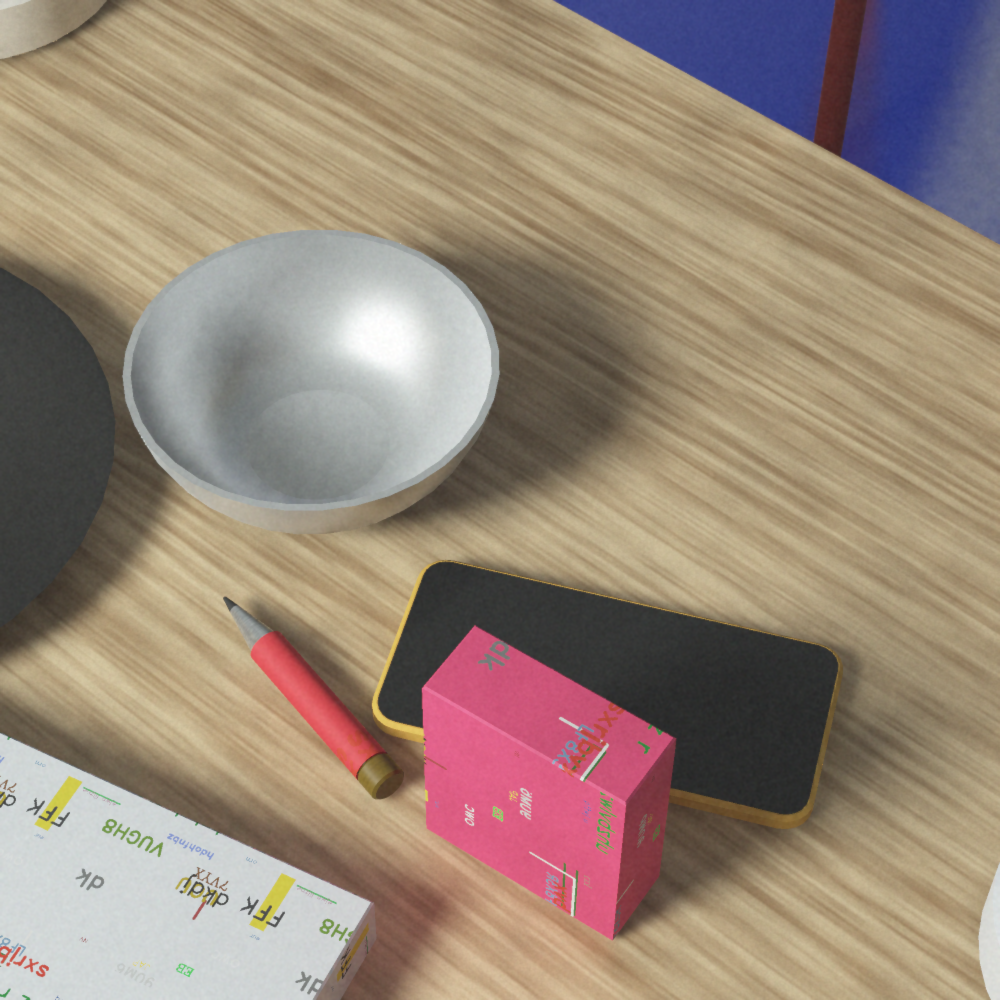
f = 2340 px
Tell me the distance from the viewpoint to the spot at pixel (x=474, y=141). [cm] A rough figure will do. Don't use digits.
Answer: one hundred three centimetres
What distance separates the bowl at (x=311, y=379) from the camera? [cm] A rough figure will do. Don't use digits.
Answer: ninety-four centimetres
For the spot at pixel (x=100, y=642) and the box at (x=545, y=780), whose distance to the camera is larger?
Answer: the spot at pixel (x=100, y=642)
depth from camera for the phone at (x=650, y=667)
[cm] A rough figure will do. Don't use digits.
Answer: eighty-five centimetres
Estimate the distance between the camera and the marker at (x=319, y=706). [cm] A rough figure will do. Don't use digits.
Answer: eighty-three centimetres
Quick one: depth of the spot at pixel (x=644, y=704)? [cm] A rough figure will do. Don't use digits.
Answer: eighty-four centimetres
